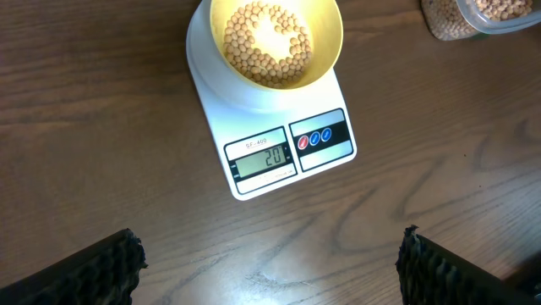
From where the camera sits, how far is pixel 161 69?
0.29m

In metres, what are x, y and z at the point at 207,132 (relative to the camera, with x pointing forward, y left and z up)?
(0.297, 0.071, 0.022)

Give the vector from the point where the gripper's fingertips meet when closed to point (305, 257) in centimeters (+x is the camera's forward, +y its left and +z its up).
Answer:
(21.7, -3.8, -8.6)

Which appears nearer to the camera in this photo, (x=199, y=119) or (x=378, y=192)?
(x=199, y=119)

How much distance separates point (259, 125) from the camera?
0.29m

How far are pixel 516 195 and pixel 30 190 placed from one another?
592 mm

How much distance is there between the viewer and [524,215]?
1.279 feet

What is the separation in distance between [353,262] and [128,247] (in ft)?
0.96

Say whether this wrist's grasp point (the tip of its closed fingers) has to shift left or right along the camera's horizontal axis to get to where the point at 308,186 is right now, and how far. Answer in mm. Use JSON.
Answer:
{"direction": "right", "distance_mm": 43}

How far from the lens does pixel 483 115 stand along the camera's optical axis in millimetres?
386

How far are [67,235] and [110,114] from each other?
12.3cm

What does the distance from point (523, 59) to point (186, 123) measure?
0.50m

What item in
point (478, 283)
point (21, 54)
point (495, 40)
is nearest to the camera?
point (478, 283)

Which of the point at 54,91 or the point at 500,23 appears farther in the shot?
the point at 500,23

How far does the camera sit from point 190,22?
0.912 ft

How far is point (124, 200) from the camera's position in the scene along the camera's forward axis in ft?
0.90

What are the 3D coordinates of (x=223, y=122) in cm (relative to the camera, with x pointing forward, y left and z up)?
(27.8, 5.0, 3.1)

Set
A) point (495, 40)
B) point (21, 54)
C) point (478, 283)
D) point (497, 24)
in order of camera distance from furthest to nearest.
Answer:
point (495, 40), point (497, 24), point (21, 54), point (478, 283)

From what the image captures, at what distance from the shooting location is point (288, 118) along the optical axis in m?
0.30

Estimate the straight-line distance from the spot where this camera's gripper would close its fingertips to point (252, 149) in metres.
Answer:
0.20

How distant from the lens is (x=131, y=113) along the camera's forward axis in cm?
28.1

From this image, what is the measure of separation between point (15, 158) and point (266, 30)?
268 mm

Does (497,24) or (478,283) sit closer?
(478,283)

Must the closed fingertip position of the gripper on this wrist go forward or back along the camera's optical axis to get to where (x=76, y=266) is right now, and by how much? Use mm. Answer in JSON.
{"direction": "back", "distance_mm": 28}

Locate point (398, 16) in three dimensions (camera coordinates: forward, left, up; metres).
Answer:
(0.365, -0.168, 0.182)

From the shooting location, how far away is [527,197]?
0.39 metres

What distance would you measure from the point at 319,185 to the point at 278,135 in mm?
80
